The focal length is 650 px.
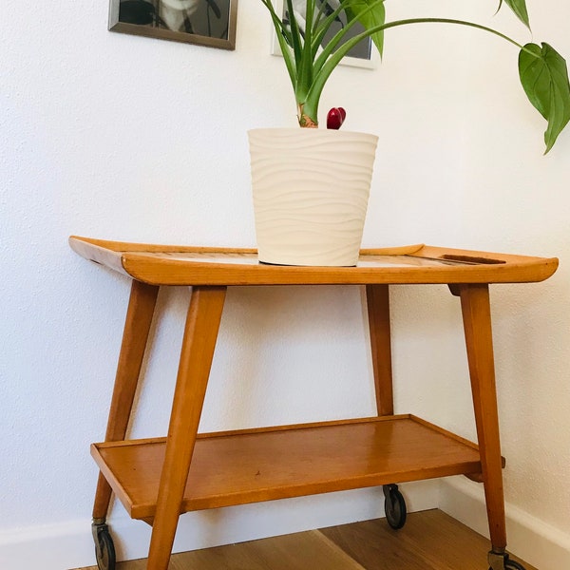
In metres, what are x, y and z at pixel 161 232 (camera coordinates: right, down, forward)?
(-0.20, -0.09, 1.06)

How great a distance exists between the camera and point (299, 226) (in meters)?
0.84

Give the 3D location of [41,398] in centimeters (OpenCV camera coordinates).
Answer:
(-38, 18, 101)

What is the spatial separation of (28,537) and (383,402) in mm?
635

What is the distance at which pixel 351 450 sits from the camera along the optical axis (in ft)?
3.27

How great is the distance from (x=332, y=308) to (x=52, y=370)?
50 centimetres

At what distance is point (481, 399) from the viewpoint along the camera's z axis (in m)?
0.95

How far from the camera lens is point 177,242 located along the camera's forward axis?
42.4 inches

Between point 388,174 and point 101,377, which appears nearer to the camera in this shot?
point 101,377

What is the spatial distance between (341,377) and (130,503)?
55cm

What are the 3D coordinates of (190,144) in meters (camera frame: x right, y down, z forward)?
(-0.16, -0.23, 1.07)

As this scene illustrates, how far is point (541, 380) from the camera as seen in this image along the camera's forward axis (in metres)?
1.12

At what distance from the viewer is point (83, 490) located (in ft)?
3.44

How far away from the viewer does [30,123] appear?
3.17 feet

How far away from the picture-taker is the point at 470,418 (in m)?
1.29

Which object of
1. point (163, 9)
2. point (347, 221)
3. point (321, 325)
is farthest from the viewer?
point (321, 325)

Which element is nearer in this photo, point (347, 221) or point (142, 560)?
point (347, 221)

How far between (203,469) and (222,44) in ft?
2.22

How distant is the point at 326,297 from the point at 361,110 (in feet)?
1.16

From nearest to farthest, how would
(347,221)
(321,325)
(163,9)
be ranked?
(347,221), (163,9), (321,325)

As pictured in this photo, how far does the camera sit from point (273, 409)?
1.17m

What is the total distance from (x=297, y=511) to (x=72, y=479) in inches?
16.2

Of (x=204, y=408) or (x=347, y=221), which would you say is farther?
(x=204, y=408)
